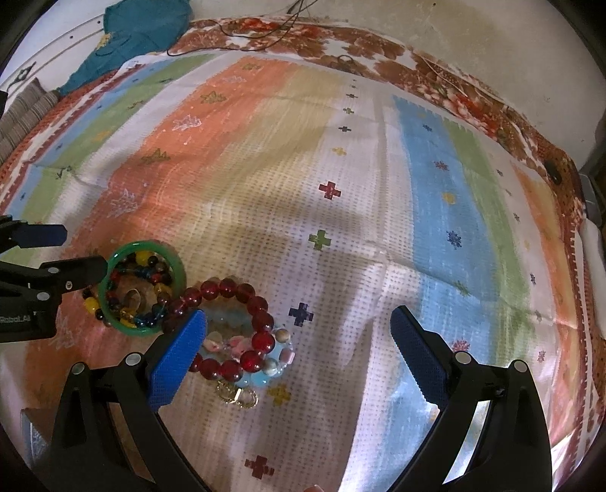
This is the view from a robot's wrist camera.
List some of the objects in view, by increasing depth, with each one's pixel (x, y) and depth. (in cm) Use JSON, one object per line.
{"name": "gold ring", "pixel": [134, 300], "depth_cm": 13.8}
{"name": "green bangle", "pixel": [178, 285], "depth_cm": 14.6}

